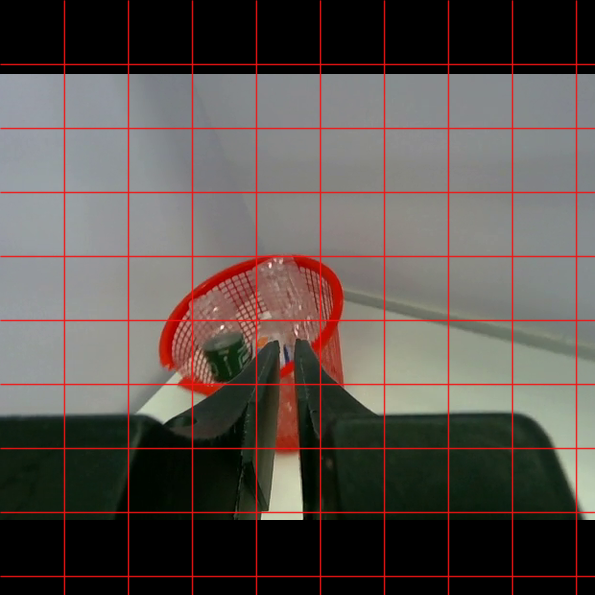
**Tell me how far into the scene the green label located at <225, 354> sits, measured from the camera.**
527 mm

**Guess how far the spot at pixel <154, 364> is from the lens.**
752 mm

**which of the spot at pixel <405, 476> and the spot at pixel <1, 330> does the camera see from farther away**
the spot at pixel <1, 330>

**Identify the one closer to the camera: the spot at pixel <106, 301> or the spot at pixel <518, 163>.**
the spot at pixel <518, 163>

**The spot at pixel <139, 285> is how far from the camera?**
699 mm

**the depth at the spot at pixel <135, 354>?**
717 mm

